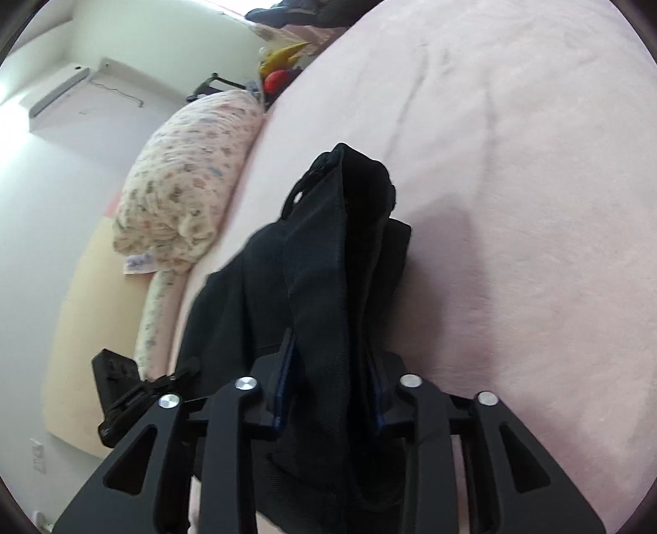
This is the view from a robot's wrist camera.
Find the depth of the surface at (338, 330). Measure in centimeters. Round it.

9 centimeters

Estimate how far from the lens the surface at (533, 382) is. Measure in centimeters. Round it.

7 centimeters

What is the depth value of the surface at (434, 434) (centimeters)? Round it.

5 centimeters

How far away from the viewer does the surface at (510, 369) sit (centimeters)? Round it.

8 centimeters

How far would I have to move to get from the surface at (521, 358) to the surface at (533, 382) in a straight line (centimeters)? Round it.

1 centimeter

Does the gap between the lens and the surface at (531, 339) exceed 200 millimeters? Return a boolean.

False

